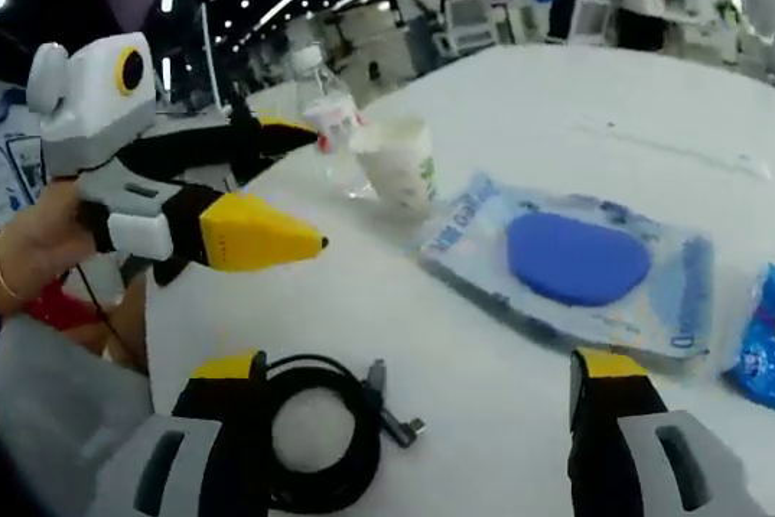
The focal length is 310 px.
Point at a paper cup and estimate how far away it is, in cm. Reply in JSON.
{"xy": [391, 149], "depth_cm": 23.2}
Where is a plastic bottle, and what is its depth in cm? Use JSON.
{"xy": [328, 109], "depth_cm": 28.2}
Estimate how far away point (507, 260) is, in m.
0.21
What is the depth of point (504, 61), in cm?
69.8
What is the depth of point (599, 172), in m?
0.26
